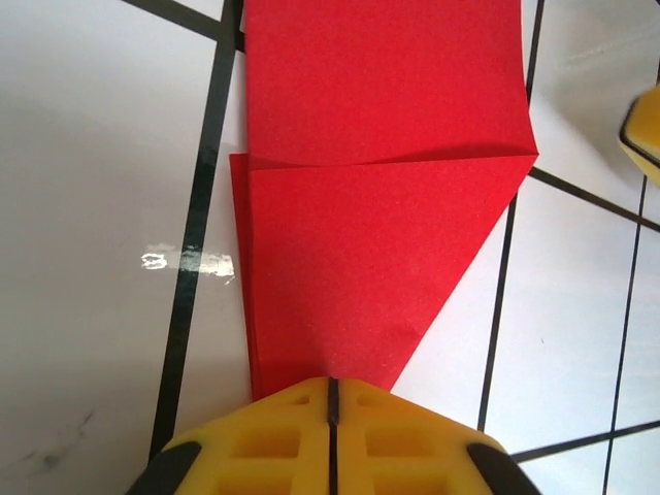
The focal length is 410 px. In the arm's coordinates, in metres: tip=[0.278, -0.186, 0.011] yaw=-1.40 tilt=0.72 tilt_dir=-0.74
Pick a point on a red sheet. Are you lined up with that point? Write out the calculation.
Red sheet: at (406, 88)
Where the gripper would land if lowered straight down: (323, 392)
Offset right in the picture: about 0.022 m
Offset up in the picture: about 0.074 m
Picture right, in the arm's axes = (cos(yaw), sin(yaw)) = (cos(-1.40), sin(-1.40)) = (0.170, -0.985)
Picture up, in the arm's axes = (-sin(yaw), cos(yaw)) = (0.985, 0.170)
Move = offset right * picture right + offset up * picture up = 0.022 * (0.170, -0.985) + 0.074 * (0.985, 0.170) = (0.077, -0.009) m
Target = tip + move = (0.278, -0.186) + (0.077, -0.009) = (0.355, -0.195) m
Distance to move = sqrt(0.077^2 + (-0.009)^2) = 0.078 m
Lined up (within 0.02 m)? 0.078 >= 0.02, so no
